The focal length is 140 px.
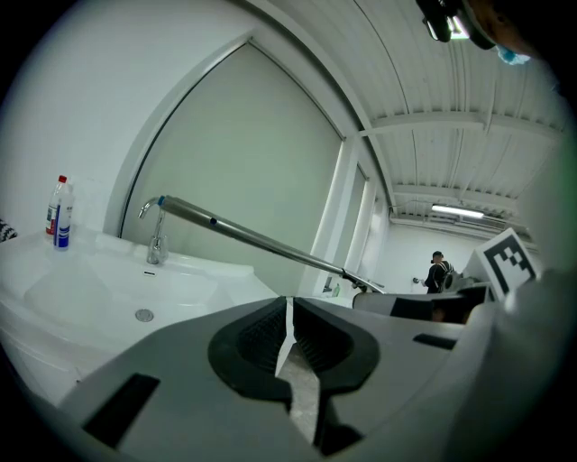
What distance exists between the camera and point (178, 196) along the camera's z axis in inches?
25.62

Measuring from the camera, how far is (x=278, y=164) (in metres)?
1.065

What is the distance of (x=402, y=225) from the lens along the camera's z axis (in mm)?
3572

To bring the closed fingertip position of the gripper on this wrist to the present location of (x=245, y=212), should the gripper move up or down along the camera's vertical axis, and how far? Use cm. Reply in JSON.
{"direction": "up", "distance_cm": 19.0}

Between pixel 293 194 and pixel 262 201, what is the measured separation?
333 millimetres

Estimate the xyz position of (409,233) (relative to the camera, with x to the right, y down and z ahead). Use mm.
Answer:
(3725, 63, 3387)

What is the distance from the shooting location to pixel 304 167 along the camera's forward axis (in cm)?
126.3

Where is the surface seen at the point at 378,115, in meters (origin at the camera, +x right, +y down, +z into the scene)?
(1.233, -1.592, 1.337)

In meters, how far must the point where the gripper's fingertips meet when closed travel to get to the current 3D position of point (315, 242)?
1.487

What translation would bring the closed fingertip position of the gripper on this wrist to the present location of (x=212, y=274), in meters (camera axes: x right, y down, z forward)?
(-0.400, 0.171, 0.520)

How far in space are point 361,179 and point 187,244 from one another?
106.11 inches

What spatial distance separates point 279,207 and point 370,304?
1.087 metres

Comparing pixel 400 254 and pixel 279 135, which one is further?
pixel 400 254

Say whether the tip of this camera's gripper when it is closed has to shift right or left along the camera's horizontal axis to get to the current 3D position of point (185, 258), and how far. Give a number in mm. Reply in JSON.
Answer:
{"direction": "left", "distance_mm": 512}

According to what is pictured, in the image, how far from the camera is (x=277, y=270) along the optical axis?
4.137 feet

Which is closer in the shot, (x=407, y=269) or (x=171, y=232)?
(x=171, y=232)

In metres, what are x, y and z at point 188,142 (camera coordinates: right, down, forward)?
(-0.594, -0.532, 0.617)

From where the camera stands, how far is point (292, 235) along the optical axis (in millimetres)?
1317

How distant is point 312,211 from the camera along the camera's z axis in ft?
4.764

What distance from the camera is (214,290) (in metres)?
0.523

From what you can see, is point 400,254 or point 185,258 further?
point 400,254

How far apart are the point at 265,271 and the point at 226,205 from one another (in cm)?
64.8

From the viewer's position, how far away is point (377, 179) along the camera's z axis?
2.310 m

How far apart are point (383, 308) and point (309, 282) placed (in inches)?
58.09

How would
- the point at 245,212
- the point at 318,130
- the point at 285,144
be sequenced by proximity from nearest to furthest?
the point at 245,212 → the point at 285,144 → the point at 318,130

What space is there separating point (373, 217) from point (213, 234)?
329.6 cm

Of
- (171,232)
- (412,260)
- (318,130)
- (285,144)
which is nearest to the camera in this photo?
(171,232)
